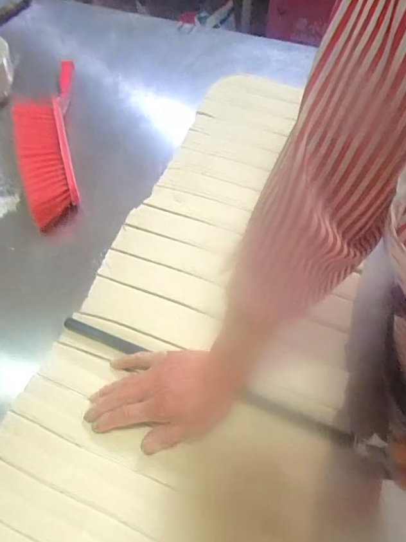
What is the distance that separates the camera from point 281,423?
1.311 feet

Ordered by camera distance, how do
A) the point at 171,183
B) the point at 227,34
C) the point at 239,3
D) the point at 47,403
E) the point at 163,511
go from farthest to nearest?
the point at 239,3
the point at 227,34
the point at 171,183
the point at 47,403
the point at 163,511

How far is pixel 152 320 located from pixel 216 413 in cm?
14.6

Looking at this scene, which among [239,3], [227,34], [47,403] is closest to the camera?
[47,403]

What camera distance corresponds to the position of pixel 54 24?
2.968ft

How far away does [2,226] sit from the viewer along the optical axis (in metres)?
0.562

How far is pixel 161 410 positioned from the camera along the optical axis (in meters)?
0.378

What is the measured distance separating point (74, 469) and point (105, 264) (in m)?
0.246

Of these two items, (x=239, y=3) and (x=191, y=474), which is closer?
(x=191, y=474)

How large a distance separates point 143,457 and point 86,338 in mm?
154

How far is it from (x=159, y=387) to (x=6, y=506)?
0.185m

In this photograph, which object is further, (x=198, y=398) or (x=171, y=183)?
(x=171, y=183)

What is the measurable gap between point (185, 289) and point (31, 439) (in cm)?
24.4

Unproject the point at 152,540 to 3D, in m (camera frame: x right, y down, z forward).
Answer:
(-0.048, 0.256, 0.354)

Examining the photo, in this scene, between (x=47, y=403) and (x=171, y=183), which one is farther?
(x=171, y=183)

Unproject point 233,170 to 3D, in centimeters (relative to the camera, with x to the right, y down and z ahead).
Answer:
(5.0, -16.5, 60.8)

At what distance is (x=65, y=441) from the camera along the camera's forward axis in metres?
0.398

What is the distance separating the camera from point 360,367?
1.477ft

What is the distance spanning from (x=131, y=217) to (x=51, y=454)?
0.320 metres

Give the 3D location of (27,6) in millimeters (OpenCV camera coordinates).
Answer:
(-413, -620, 872)

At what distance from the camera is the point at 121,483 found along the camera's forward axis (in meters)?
0.378

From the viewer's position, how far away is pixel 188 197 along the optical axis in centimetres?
57.4

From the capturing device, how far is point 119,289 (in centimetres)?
49.5
